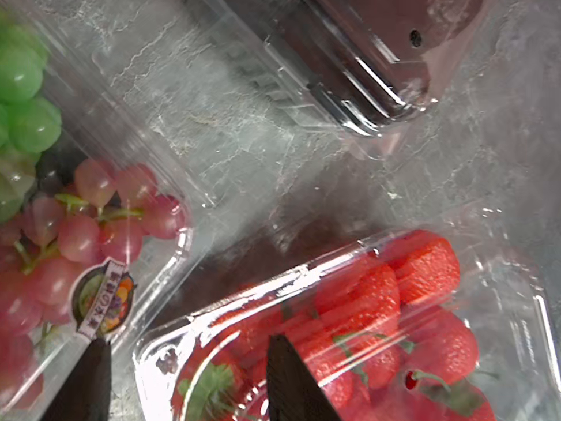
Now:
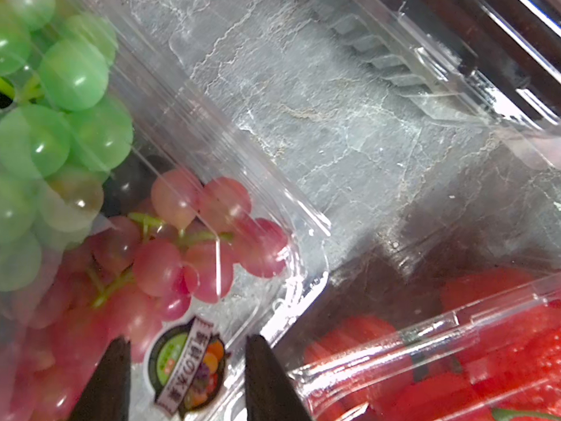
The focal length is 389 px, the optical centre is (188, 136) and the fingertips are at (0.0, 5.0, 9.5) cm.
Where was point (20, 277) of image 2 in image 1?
out of view
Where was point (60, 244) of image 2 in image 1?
out of view
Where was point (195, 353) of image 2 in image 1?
[110, 288]
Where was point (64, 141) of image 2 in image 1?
[4, 125]
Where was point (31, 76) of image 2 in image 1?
out of view
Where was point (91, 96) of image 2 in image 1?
[29, 90]
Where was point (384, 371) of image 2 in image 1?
[253, 307]
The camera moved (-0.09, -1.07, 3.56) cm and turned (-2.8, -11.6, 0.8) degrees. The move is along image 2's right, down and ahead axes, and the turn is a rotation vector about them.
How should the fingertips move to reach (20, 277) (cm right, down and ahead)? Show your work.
Same point in image 1: out of view, so can't triangulate
Depth by eye ≈ 11.6 cm
Right of the camera ≈ -5.0 cm
Down from the camera ≈ 3.9 cm
From the fingertips = (right, down, depth) - fingertips = (-5.0, 3.9, 11.6) - (0.0, 5.0, 9.5) = (-5.0, -1.1, 2.1) cm
Is that point where the fingertips would close? no
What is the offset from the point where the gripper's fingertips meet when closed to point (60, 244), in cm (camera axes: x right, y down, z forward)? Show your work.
Same point in image 1: out of view, so can't triangulate
Depth by eye ≈ 11.9 cm
Right of the camera ≈ -3.9 cm
Down from the camera ≈ 3.1 cm
From the fingertips = (right, down, depth) - fingertips = (-3.9, 3.1, 11.9) - (0.0, 5.0, 9.5) = (-3.9, -1.9, 2.4) cm
Is that point where the fingertips would close? no
